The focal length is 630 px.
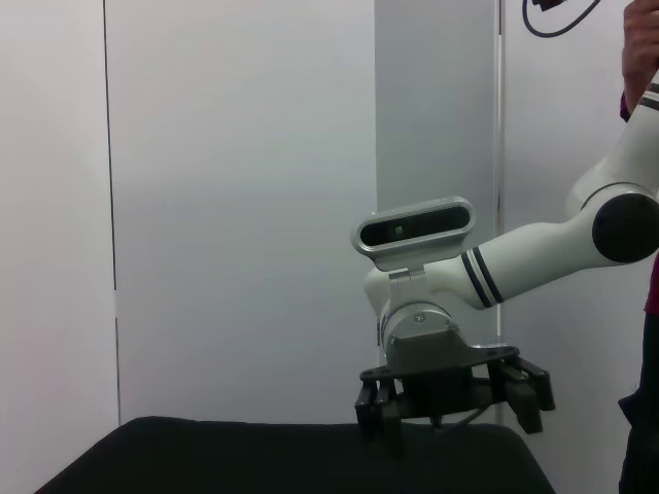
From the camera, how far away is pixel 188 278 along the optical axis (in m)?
0.931

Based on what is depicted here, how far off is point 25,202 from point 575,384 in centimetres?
111.1

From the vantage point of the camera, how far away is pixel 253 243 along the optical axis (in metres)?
0.920

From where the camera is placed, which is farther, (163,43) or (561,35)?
(561,35)

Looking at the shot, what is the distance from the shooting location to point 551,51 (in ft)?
4.372

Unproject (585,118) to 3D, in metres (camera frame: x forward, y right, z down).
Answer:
(1.322, 0.548, -0.274)

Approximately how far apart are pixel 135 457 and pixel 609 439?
981 mm

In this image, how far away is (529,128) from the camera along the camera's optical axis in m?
1.345

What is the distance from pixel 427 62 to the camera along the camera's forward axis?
1.389 m

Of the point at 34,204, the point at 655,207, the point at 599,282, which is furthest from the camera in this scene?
the point at 599,282

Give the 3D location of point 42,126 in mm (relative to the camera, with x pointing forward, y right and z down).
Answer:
(775, -342, -152)

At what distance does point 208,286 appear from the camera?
0.930m

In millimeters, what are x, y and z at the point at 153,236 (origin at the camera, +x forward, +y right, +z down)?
(927, -249, -20)

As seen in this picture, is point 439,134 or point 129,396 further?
point 439,134

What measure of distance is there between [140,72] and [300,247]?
33.9 centimetres

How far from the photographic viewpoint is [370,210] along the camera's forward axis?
0.903 metres

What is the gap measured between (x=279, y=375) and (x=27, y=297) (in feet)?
1.201

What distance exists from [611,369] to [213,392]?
847mm

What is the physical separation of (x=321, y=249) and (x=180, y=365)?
0.276 metres

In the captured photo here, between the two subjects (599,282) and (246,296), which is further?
(599,282)

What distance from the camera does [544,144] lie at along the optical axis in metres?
1.340

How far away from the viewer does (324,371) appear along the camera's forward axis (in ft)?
3.063

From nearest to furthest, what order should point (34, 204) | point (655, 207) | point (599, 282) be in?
point (655, 207), point (34, 204), point (599, 282)
